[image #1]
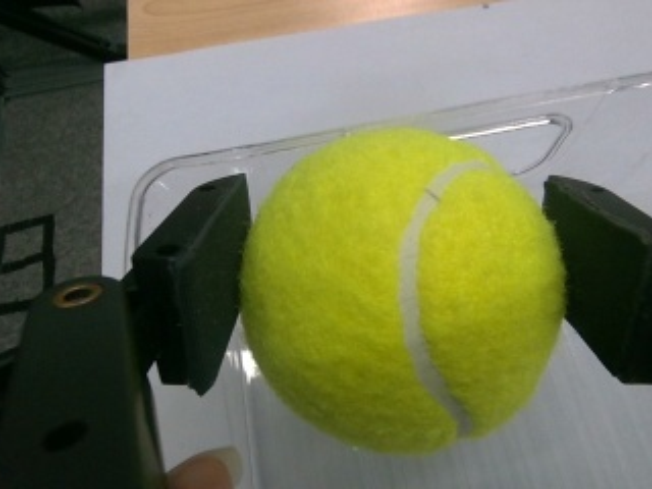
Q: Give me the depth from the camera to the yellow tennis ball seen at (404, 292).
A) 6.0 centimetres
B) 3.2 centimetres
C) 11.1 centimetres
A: A
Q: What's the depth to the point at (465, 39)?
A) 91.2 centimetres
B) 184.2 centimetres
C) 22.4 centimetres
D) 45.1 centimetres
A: C
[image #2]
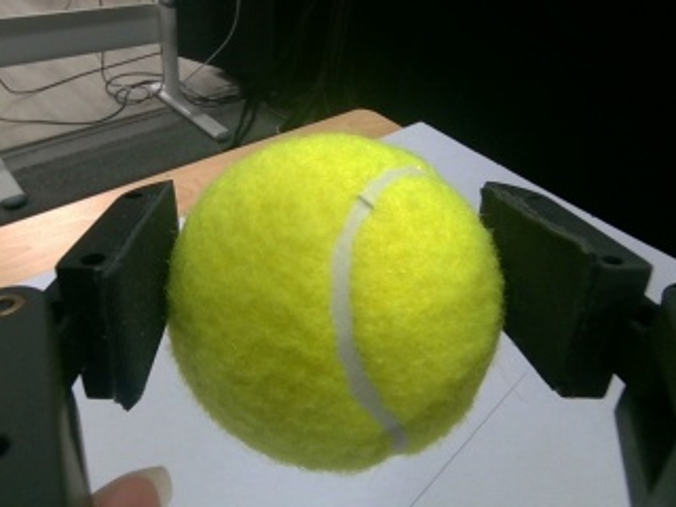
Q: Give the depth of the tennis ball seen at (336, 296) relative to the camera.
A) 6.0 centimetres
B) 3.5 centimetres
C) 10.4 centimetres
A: A
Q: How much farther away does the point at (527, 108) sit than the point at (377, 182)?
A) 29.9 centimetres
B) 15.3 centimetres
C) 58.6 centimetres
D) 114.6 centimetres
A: D
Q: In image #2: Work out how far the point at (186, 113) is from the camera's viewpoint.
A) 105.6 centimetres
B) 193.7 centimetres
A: B
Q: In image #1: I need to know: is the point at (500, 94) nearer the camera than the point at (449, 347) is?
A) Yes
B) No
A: B
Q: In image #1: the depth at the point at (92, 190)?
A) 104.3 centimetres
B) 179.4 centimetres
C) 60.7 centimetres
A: A
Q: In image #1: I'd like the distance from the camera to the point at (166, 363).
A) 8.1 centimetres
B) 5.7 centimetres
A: A
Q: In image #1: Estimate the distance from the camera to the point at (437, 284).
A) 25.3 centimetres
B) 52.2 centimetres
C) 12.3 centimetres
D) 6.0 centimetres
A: D
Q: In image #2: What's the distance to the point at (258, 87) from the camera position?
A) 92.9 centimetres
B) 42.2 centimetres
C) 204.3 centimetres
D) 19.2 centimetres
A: C
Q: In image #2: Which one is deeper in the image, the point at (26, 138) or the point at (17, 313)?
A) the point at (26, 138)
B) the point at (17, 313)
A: A
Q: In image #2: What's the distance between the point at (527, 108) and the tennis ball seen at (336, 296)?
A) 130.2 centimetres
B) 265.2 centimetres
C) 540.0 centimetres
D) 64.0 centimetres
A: A
